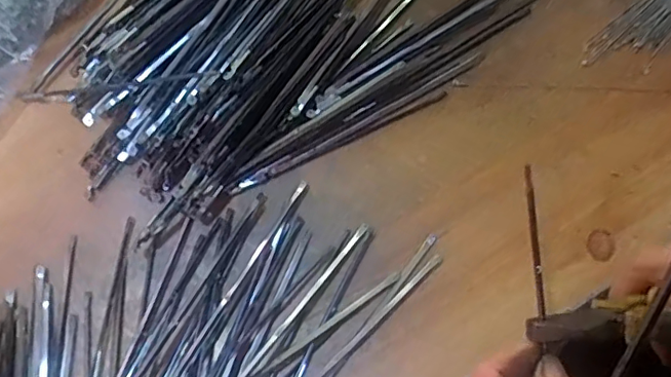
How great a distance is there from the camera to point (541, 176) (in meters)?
0.401

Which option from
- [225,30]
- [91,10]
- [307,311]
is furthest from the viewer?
[91,10]

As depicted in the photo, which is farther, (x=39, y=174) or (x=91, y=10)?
(x=91, y=10)

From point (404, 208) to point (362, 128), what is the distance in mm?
65

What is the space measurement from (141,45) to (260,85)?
0.280 feet

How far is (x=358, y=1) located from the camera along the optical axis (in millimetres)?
455

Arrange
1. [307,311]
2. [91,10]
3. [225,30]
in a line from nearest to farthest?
1. [307,311]
2. [225,30]
3. [91,10]

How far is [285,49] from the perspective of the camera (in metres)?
0.428

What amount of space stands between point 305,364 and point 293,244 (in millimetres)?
77

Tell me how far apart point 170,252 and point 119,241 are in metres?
0.036

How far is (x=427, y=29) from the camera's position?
44.1 centimetres

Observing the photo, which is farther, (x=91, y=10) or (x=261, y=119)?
(x=91, y=10)

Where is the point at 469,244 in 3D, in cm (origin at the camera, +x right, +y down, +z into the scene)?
(9.0, 3.8, 38.6)

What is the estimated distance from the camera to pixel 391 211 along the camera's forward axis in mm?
395

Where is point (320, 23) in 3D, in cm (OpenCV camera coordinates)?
(-1.1, -12.6, 43.9)

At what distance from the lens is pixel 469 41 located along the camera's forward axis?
442 mm

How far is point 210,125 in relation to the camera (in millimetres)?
394

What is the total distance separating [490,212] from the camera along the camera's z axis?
1.289 feet

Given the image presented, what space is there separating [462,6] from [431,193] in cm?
16.1

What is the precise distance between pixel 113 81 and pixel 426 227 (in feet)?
0.786

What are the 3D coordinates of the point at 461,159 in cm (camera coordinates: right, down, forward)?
(8.8, -2.0, 40.5)

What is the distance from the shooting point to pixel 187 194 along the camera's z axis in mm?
384
